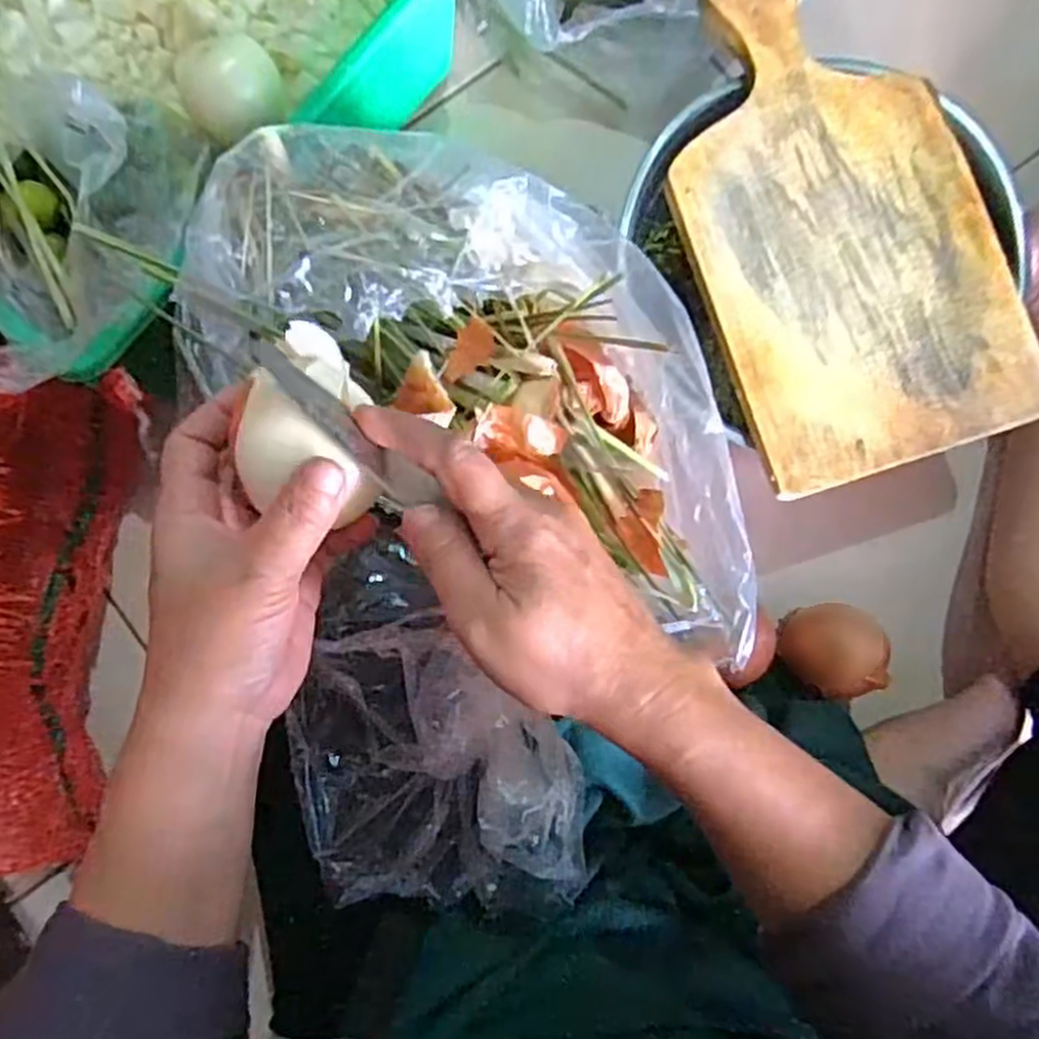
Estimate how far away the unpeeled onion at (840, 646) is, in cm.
52.7
